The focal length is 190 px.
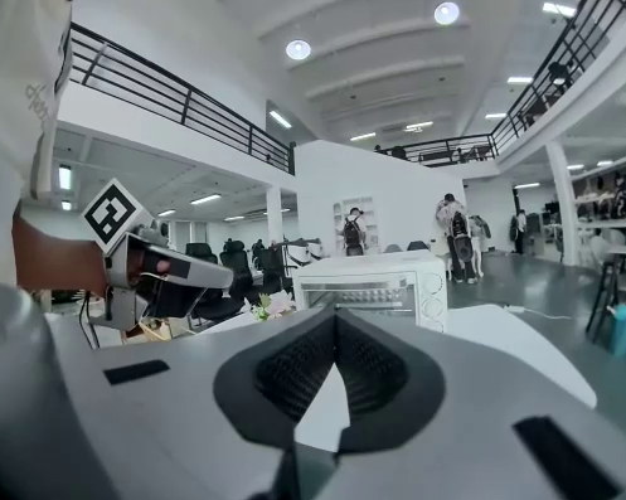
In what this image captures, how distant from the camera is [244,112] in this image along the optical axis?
344.1cm

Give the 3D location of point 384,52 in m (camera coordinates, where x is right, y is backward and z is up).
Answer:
(1.876, -3.320, 5.429)

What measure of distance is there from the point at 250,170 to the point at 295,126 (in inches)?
138.30

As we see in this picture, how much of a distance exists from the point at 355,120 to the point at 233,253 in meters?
6.992

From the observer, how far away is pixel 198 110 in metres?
2.466

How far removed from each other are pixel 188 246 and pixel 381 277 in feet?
7.554

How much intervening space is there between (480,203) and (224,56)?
788.8cm

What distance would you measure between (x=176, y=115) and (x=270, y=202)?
7.966 ft

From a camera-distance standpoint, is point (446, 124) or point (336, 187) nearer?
point (336, 187)

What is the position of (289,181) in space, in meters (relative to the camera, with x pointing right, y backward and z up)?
(-0.620, -4.532, 1.674)

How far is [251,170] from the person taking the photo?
3.422 metres

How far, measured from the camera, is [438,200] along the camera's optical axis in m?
3.343

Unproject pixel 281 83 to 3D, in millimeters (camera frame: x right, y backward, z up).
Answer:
(-1053, -4249, 4724)

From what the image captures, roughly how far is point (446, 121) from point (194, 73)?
865.9cm

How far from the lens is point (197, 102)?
2284mm

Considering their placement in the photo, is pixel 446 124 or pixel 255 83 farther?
pixel 446 124

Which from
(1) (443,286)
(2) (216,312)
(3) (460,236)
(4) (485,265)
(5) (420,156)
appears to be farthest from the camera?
(5) (420,156)

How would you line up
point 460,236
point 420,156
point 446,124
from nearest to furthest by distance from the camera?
point 460,236 → point 420,156 → point 446,124

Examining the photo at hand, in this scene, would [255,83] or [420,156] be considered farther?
[420,156]

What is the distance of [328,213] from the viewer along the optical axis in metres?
4.291

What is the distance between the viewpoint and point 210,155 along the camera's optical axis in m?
2.622

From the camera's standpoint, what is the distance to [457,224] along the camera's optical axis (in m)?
2.613

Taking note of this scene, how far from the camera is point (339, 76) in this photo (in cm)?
439.6
